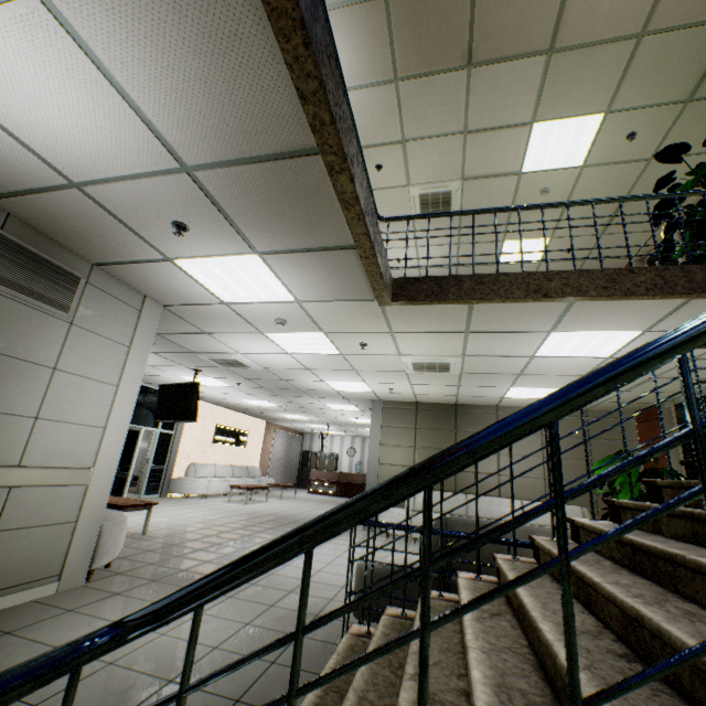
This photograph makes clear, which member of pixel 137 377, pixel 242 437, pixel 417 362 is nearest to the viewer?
pixel 137 377

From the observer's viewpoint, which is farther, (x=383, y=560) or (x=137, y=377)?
(x=137, y=377)

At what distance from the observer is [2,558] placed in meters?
3.10

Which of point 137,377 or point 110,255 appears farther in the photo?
point 137,377

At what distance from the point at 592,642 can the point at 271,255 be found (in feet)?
10.9

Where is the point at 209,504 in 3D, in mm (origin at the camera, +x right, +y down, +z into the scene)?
(-4349, 4582, 10664)

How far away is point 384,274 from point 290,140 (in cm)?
156

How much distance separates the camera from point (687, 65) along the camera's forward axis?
4.59 meters

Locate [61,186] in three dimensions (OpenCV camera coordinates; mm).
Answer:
(-2265, -1289, 2740)

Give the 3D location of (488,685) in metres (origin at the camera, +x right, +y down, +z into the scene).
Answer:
(0.52, 1.28, 1.36)

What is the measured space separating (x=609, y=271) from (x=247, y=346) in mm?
5192

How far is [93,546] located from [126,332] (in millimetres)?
2406

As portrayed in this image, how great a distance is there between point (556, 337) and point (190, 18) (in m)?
4.67

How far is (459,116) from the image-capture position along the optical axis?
551cm

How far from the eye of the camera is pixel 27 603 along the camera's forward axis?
322 centimetres

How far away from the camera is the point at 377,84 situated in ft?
17.0

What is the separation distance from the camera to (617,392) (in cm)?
303

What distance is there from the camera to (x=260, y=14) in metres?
1.55

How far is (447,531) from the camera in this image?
3246 millimetres

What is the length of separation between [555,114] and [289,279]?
4944 millimetres

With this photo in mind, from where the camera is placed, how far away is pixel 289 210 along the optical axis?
8.96 ft

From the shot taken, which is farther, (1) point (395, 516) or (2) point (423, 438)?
(2) point (423, 438)

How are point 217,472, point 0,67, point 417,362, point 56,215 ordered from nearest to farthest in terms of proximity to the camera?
point 0,67 < point 56,215 < point 417,362 < point 217,472
